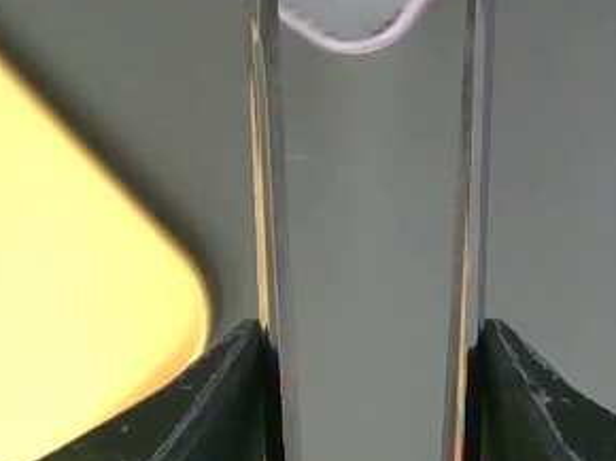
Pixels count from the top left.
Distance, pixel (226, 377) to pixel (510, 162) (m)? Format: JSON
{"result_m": 0.205}
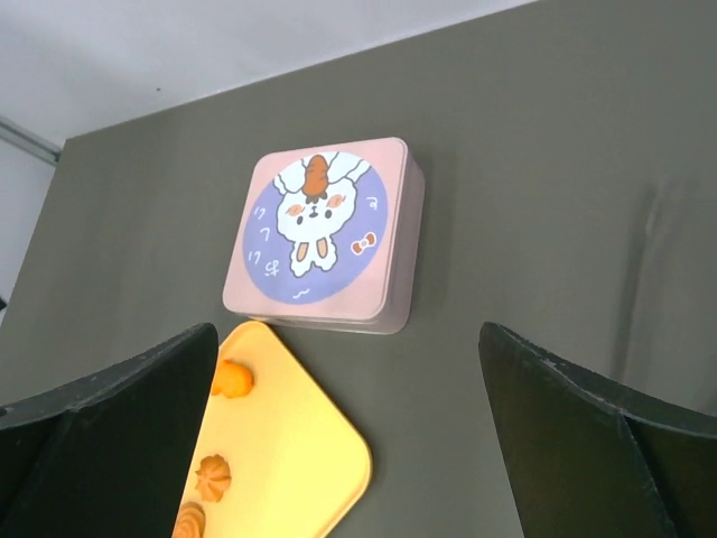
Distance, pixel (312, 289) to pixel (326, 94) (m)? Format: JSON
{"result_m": 0.299}
